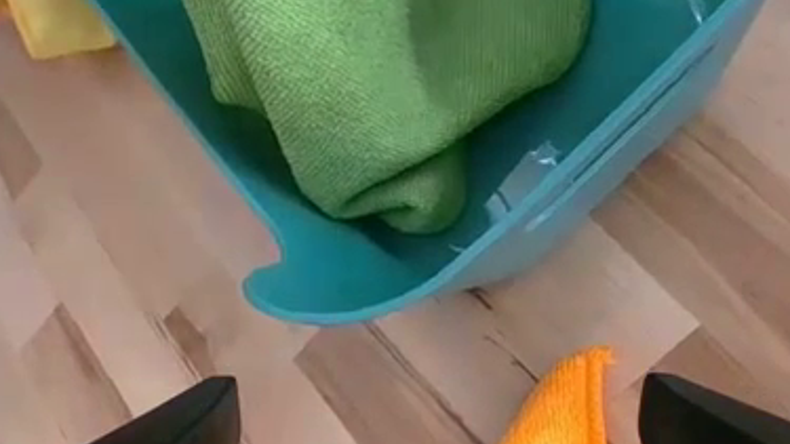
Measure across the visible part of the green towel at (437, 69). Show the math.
Real size ≈ 12.6 cm
Opposite edges: (209, 69), (565, 69)
Size in pixels = 565 - 209 = 356 px
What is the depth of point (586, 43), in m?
0.258
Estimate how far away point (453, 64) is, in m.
0.235
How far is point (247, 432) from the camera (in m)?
0.314
